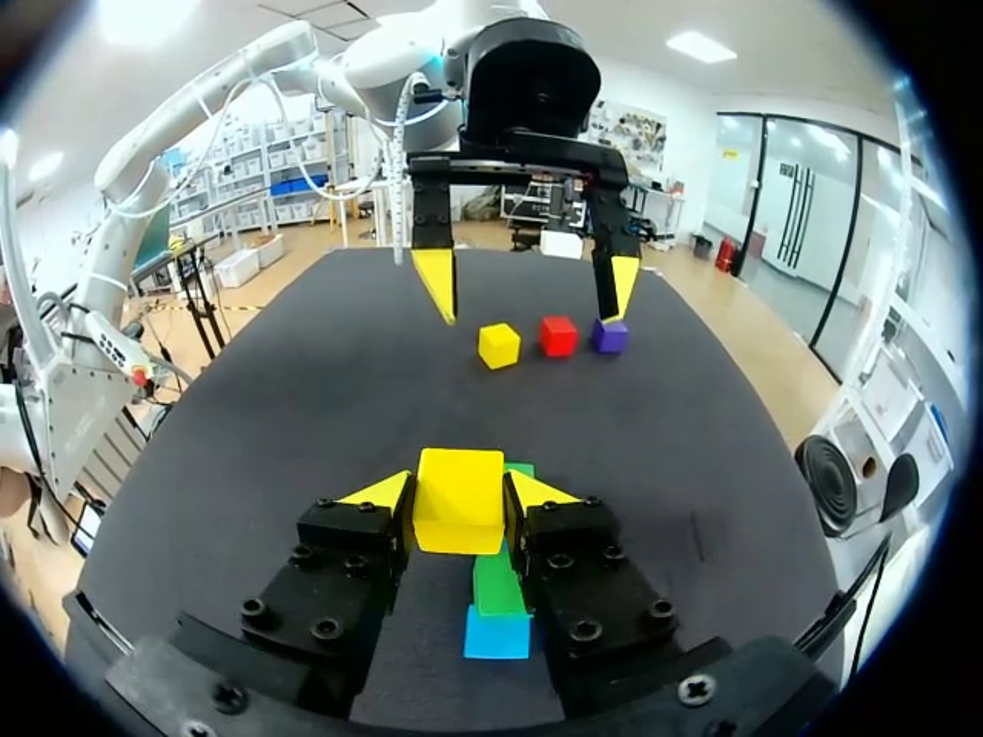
Relative to the yellow cube at (499, 344), the red cube at (558, 333) is, in the camera's directions, 62 millimeters to the right, 12 millimeters up and 18 millimeters forward.
Measured along the camera's axes, the move that sends the red cube at (558, 333) to where the purple cube at (608, 337) is comes to 64 millimeters to the right, 1 millimeter down and 13 millimeters forward.
